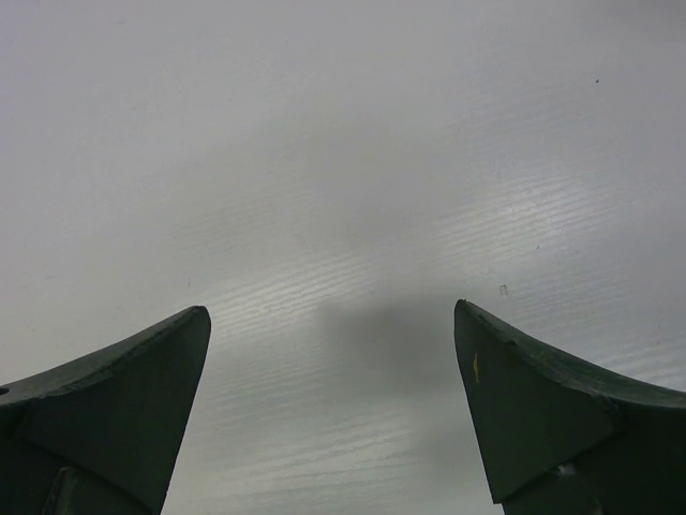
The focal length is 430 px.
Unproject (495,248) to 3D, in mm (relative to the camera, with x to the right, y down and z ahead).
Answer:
(71, -6, 201)

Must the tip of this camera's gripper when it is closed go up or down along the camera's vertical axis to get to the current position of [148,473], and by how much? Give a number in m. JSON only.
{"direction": "down", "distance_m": 0.033}

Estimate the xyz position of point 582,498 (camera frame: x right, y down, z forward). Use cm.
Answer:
(4.1, 4.1, 7.2)

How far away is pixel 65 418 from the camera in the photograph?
2.89 inches

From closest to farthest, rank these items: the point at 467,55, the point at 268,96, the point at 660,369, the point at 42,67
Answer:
the point at 660,369, the point at 467,55, the point at 268,96, the point at 42,67

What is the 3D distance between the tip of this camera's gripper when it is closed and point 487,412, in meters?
0.060

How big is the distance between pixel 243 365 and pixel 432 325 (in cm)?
10.0

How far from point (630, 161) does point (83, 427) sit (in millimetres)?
225

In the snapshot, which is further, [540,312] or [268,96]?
[268,96]

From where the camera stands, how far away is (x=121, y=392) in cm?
9.1

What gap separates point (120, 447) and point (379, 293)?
0.139 m

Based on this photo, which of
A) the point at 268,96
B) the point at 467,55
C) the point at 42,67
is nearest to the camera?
the point at 467,55

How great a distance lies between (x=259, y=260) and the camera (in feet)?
0.736

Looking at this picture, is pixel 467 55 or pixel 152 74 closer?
pixel 467 55

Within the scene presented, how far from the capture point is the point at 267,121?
9.02 inches

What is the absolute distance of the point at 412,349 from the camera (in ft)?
0.675

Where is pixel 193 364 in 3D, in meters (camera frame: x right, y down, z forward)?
(-0.048, 0.033, 0.133)

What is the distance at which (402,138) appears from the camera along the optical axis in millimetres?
213

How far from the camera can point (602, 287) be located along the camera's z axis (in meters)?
0.190

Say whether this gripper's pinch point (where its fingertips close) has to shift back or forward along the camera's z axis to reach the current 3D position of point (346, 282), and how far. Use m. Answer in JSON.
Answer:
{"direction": "forward", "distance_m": 0.065}

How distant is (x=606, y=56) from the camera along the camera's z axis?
19.6 cm

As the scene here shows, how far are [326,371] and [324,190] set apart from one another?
9.2 cm

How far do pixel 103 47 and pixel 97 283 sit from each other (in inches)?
5.64

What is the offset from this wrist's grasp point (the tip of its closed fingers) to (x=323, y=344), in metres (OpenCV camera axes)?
(-0.006, 0.023, 0.065)

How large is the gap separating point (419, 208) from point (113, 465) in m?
0.164

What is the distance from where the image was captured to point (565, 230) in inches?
7.68

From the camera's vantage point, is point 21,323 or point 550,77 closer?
point 550,77
